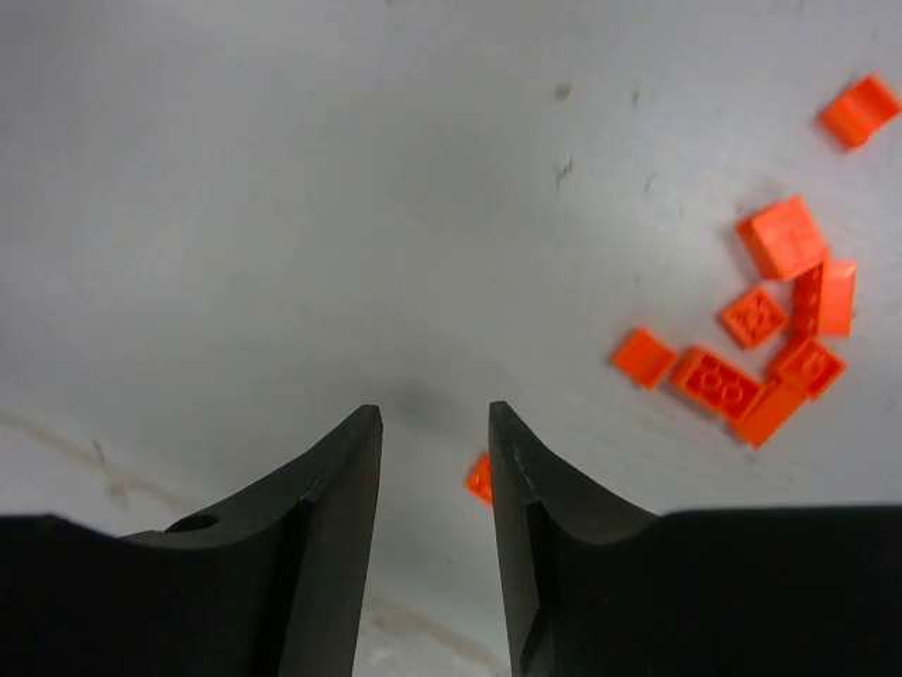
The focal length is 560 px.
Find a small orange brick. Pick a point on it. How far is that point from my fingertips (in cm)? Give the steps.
Where the fingertips would meet: at (434, 414), depth ≈ 14.9 cm
Small orange brick: at (643, 358), depth ≈ 19.1 cm
Forward = object depth - fingertip depth = 19.1 - 14.9 = 4.2 cm
Right of the fingertips ≈ 7.0 cm
Down from the fingertips ≈ -1.4 cm
Total distance = √(forward² + right² + down²) = √(4.2² + 7.0² + (-1.4)²) = 8.3 cm
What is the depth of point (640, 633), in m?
0.040
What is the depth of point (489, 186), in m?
0.198
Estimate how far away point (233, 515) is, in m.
0.076
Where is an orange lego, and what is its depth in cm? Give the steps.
Position in the image: (863, 109)
Opposite edges: (844, 93), (877, 130)
Size in pixels = √((877 - 844)² + (130 - 93)²) = 50 px
Real size ≈ 1.6 cm
Depth = focal length · real size / size in pixels = 560 · 1.6 / 50 = 17.9 cm
